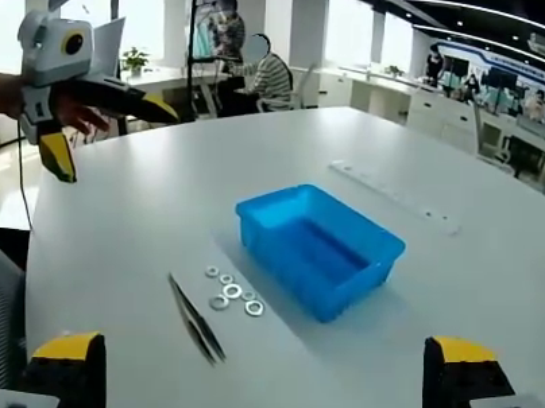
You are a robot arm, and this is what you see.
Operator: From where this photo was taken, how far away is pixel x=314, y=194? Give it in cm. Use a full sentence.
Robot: From the lens, pixel x=314, y=194 is about 38.3 centimetres away.
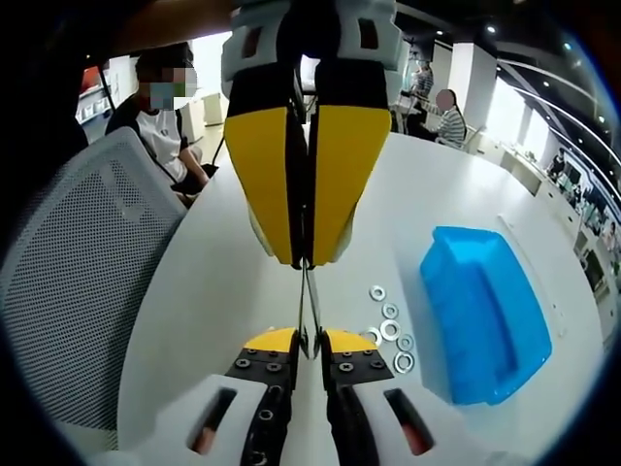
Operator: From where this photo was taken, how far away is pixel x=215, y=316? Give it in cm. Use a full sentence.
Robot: From the lens, pixel x=215, y=316 is about 14.9 centimetres away.
